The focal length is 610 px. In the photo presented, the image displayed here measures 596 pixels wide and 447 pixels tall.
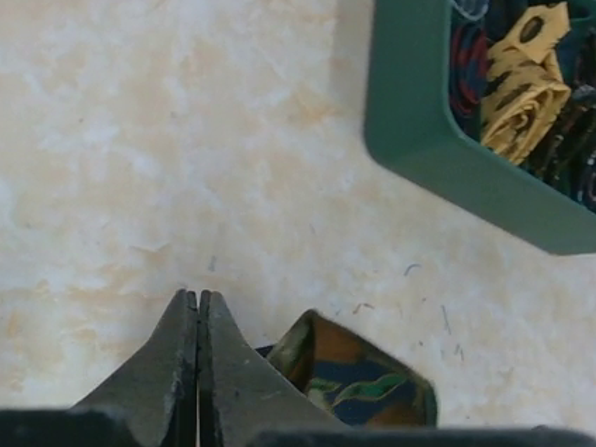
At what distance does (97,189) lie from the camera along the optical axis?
0.336m

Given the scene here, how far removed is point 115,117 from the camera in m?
0.353

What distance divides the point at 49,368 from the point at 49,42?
18.5 centimetres

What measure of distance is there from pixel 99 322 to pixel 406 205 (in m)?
0.282

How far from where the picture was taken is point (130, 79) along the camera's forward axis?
0.364 m

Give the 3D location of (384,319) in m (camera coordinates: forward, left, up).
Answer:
(0.469, -0.062, -0.072)

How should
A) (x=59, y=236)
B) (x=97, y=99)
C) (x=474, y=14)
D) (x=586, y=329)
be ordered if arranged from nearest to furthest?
(x=59, y=236)
(x=97, y=99)
(x=474, y=14)
(x=586, y=329)

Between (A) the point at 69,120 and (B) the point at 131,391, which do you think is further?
(A) the point at 69,120

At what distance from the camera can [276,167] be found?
42.8 cm

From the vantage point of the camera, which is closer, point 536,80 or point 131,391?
point 131,391

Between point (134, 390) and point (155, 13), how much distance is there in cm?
35.1

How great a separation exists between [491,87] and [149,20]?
0.263m

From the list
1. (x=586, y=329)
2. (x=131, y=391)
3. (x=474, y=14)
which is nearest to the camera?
(x=131, y=391)

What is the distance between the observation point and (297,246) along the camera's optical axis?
427 millimetres

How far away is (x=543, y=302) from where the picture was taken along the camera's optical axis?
615 mm

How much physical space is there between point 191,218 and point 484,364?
29.8 cm

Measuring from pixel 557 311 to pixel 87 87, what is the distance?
492mm

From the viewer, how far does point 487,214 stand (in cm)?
55.9

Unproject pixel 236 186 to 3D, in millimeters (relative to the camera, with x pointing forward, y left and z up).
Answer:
(402, 41, 25)

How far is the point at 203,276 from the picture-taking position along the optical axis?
371 mm

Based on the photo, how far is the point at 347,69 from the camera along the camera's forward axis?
0.500 m

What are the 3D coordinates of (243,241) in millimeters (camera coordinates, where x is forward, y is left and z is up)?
(397, 36, -11)

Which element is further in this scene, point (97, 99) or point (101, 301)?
point (97, 99)
